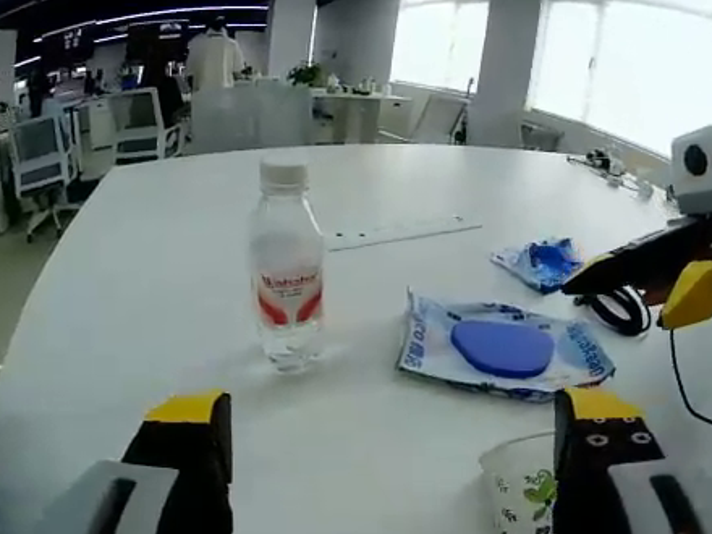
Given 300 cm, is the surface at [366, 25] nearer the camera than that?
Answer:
Nope
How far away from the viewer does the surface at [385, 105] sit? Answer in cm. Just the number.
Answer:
331
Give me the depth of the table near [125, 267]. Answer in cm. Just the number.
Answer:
38
